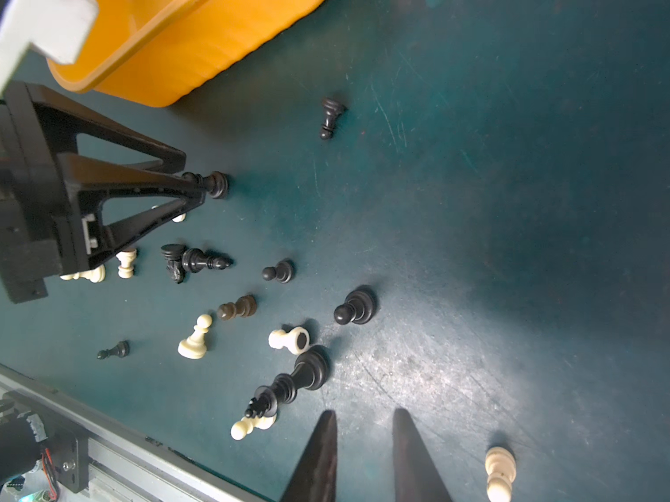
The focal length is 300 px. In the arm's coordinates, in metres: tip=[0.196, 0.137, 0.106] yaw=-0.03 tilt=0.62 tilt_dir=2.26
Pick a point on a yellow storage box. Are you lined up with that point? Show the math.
Yellow storage box: pixel (201, 50)
Where the gripper would land if it went straight down: (425, 345)
Gap right in the image ≈ -0.148 m
Gap up in the image ≈ 0.185 m
Image right, in the arm's axes = (cos(yaw), sin(yaw)) = (cos(-0.03), sin(-0.03)) = (1.000, -0.030)
Image up, in the arm's axes = (-sin(yaw), cos(yaw)) = (0.030, 1.000)
Move = gap right × image right + gap up × image up = -0.148 × (1.000, -0.030) + 0.185 × (0.030, 1.000) = (-0.142, 0.189) m
Target = tip + move = (0.196, 0.137) + (-0.142, 0.189) = (0.054, 0.326) m
Length of the move = √((-0.142)² + 0.189²) = 0.236 m
Lined up (within 0.02 m)? 0.236 ≥ 0.02, so no
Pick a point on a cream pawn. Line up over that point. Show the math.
Cream pawn: pixel (500, 473)
Where the gripper would land if it went straight down: (425, 345)
Gap right in the image ≈ 0.043 m
Gap up in the image ≈ -0.052 m
Image right, in the arm's axes = (cos(yaw), sin(yaw)) = (cos(-0.03), sin(-0.03)) = (1.000, -0.030)
Image up, in the arm's axes = (-sin(yaw), cos(yaw)) = (0.030, 1.000)
Move = gap right × image right + gap up × image up = 0.043 × (1.000, -0.030) + (-0.052) × (0.030, 1.000) = (0.041, -0.053) m
Target = tip + move = (0.196, 0.137) + (0.041, -0.053) = (0.237, 0.084) m
Length of the move = √(0.041² + (-0.053)²) = 0.067 m
Lined up before the move (within 0.02 m)? 0.067 ≥ 0.02, so no
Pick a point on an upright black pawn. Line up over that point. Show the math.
Upright black pawn: pixel (218, 185)
Where the gripper would land if it went straight down: (425, 345)
Gap right in the image ≈ -0.165 m
Gap up in the image ≈ 0.105 m
Image right, in the arm's axes = (cos(yaw), sin(yaw)) = (cos(-0.03), sin(-0.03)) = (1.000, -0.030)
Image up, in the arm's axes = (-sin(yaw), cos(yaw)) = (0.030, 1.000)
Move = gap right × image right + gap up × image up = -0.165 × (1.000, -0.030) + 0.105 × (0.030, 1.000) = (-0.162, 0.110) m
Target = tip + move = (0.196, 0.137) + (-0.162, 0.110) = (0.034, 0.247) m
Length of the move = √((-0.162)² + 0.110²) = 0.196 m
Lined up before the move (within 0.02 m)? 0.196 ≥ 0.02, so no
